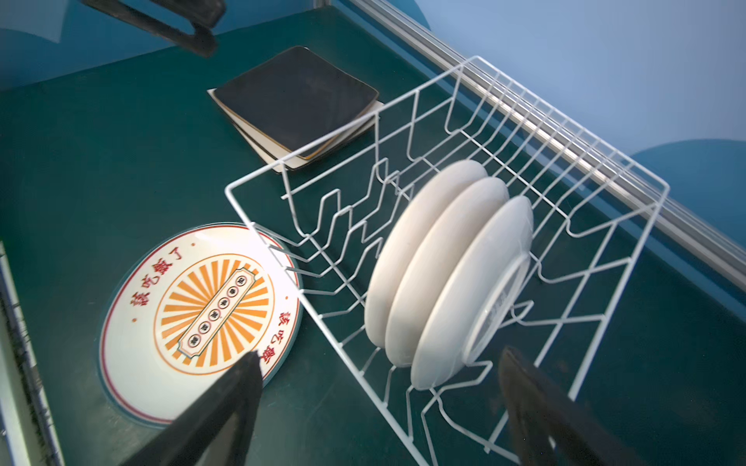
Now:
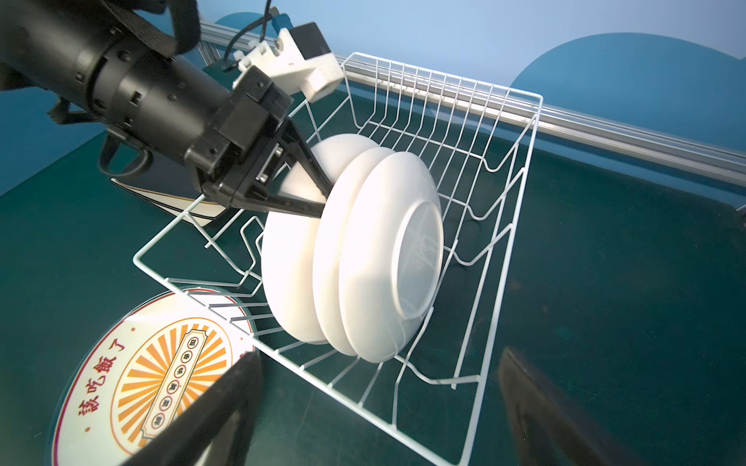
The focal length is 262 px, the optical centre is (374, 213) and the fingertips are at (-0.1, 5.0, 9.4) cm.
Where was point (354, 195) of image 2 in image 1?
[470, 229]
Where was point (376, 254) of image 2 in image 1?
[473, 298]
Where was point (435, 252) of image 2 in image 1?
[502, 305]
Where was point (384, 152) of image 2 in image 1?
[501, 192]
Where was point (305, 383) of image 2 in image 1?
[336, 359]
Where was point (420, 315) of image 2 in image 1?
[475, 364]
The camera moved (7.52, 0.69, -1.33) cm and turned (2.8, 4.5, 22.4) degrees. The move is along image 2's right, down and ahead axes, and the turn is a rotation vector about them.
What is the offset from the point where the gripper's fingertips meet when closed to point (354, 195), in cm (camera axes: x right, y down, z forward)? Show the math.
Match in image 1: (470, 229)
Lens distortion: small
Corrected for the turn = (470, 229) rotated by (-2.8, -4.5, -22.4) degrees = (449, 208)
Disparity in x = 449 - 354 = 95 px
Pixels from centre = 449 - 374 = 75 px
Depth = (focal length * move right - pixels from centre * move ahead) / disparity = (262 * 7.52 - 75 * (-1.33)) / 95 = (1970.24 - (-99.75)) / 95 = 2069.99 / 95 = 21.8 cm
Right of the camera = (x - centre x) * depth / focal length = (354 - 374) * 21.8 / 262 = -1.7 cm
Down from the camera = (y - centre y) * depth / focal length = (195 - 213) * 21.8 / 262 = -1.5 cm
Offset = (right, down, depth) - fingertips = (-1.7, -1.5, 21.8) - (-0.1, 5.0, 9.4) = (-1.6, -6.5, 12.4) cm
Is that point where the fingertips would close? no
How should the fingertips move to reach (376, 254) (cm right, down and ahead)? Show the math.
Match in image 1: (473, 298)
Lens distortion: small
Corrected for the turn = (473, 298) rotated by (-2.8, -4.5, -22.4) degrees = (478, 269)
Disparity in x = 478 - 376 = 102 px
Pixels from centre = 478 - 374 = 104 px
Depth = (focal length * move right - pixels from centre * move ahead) / disparity = (262 * 7.52 - 104 * (-1.33)) / 102 = (1970.24 - (-138.32)) / 102 = 2108.56 / 102 = 20.7 cm
Right of the camera ~ 0.1 cm
Down from the camera ~ 3.1 cm
Offset = (right, down, depth) - fingertips = (0.1, 3.1, 20.7) - (-0.1, 5.0, 9.4) = (0.2, -1.9, 11.3) cm
Is that point where the fingertips would close? no
